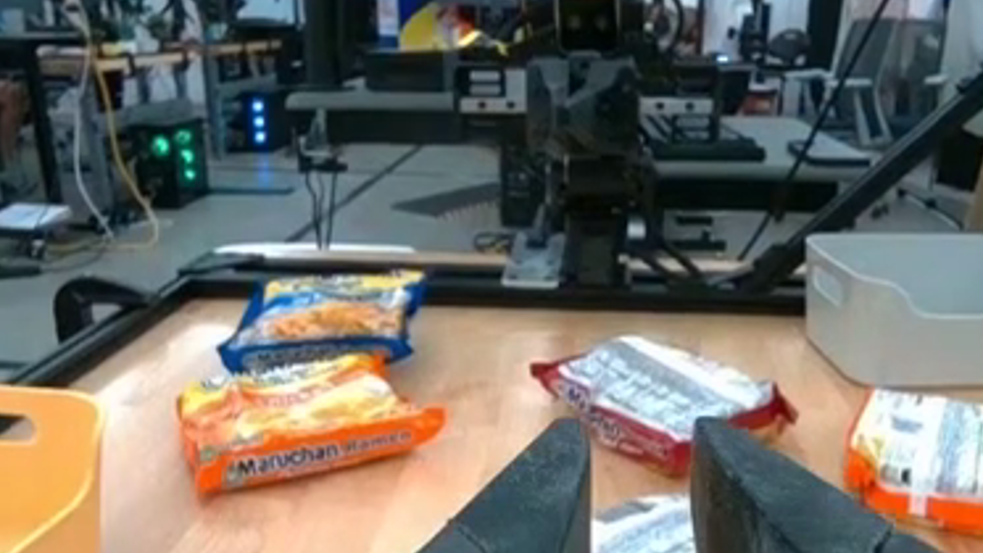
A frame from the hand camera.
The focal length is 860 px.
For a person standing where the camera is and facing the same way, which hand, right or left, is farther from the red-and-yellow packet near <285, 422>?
right

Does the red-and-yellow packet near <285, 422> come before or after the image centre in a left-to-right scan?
before

